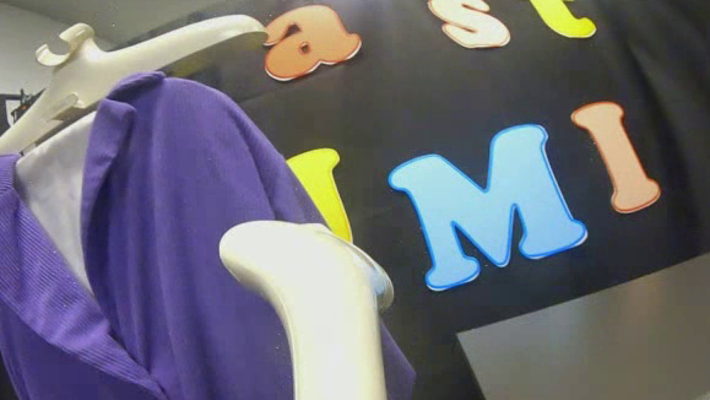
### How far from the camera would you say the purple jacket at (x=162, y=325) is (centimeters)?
Somewhere near 24.9 centimeters.

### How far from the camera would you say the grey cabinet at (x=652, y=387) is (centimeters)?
Somewhere near 26.1 centimeters.

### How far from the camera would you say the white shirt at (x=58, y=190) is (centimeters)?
Somewhere near 30.4 centimeters.

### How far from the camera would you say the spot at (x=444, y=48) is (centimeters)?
Somewhere near 86.8 centimeters.

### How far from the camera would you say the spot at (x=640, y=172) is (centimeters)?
Somewhere near 78.2 centimeters.

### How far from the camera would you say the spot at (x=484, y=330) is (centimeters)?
Somewhere near 51.8 centimeters.

